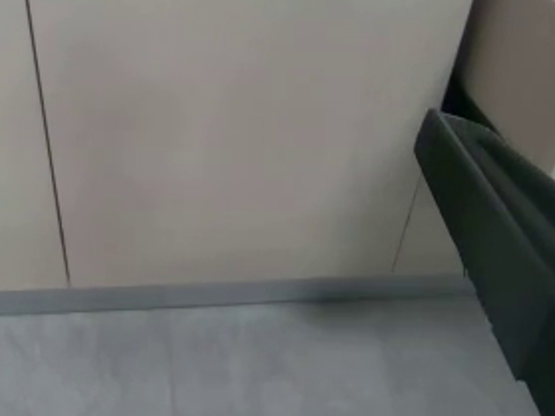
Is it the case that the surface at (x=408, y=206) is closer to the camera than the surface at (x=281, y=323)?
1. Yes
2. No
Answer:
1
Is it the case that the surface at (x=68, y=337) is closer to the camera than the surface at (x=56, y=202)?
1. Yes
2. No
Answer:
2
Is it the case that the surface at (x=60, y=257) is closer to the camera than the surface at (x=498, y=52)?
1. No
2. Yes
Answer:
1
Tell me the distance from the viewpoint to the surface at (x=215, y=411).
1. 43.8 cm
2. 83.5 cm
Answer:
2
How far is the surface at (x=56, y=202) away from the surface at (x=498, y=52)?
1. 47.0 cm
2. 25.3 cm
Answer:
1
